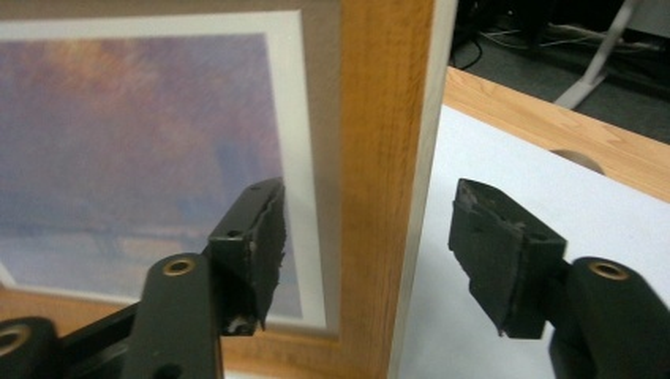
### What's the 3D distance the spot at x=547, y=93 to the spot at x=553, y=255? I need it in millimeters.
around 1620 mm

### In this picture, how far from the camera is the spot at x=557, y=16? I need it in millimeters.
around 1555 mm

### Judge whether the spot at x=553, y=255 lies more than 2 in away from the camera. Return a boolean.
true

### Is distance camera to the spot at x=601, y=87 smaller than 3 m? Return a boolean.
true

